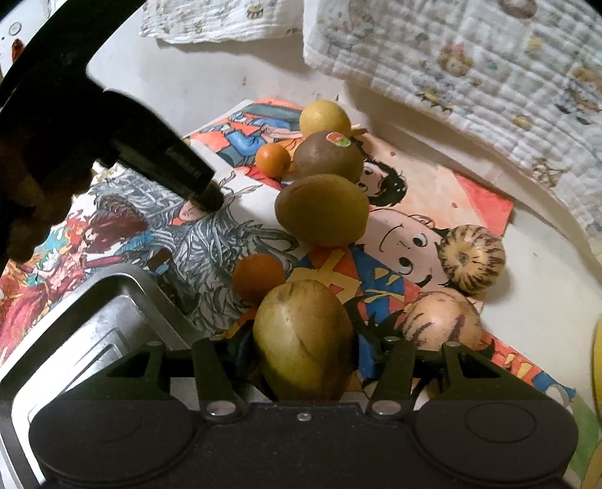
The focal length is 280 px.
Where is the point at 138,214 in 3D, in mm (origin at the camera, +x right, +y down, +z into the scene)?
(-154, -42, 227)

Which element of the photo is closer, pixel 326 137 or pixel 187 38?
pixel 326 137

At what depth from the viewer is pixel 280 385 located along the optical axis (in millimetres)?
107

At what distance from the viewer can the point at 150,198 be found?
0.240 meters

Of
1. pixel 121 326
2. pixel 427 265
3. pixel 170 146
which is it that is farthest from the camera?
pixel 427 265

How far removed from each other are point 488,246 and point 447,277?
0.049 metres

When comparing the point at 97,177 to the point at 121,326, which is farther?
the point at 97,177

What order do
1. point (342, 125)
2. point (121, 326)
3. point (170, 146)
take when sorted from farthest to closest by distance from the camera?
point (342, 125) > point (121, 326) > point (170, 146)

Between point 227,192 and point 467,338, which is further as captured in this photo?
point 227,192

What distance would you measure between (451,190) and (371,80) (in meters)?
0.142

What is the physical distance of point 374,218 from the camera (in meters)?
0.242

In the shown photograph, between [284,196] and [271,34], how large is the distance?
0.776 ft

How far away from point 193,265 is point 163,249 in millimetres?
32

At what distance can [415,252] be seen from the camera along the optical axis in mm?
221

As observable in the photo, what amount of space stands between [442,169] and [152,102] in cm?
78.4

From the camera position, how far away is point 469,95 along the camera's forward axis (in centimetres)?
18.7

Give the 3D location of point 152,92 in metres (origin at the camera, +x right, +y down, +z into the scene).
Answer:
(-0.425, -0.468, 0.603)

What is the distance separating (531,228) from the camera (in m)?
0.233

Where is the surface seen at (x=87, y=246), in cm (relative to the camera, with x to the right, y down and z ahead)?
(-20.2, -1.2, 20.5)

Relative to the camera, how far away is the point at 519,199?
0.225 m

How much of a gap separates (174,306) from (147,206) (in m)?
0.124

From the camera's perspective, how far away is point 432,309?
146mm

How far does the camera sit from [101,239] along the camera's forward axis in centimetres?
20.8
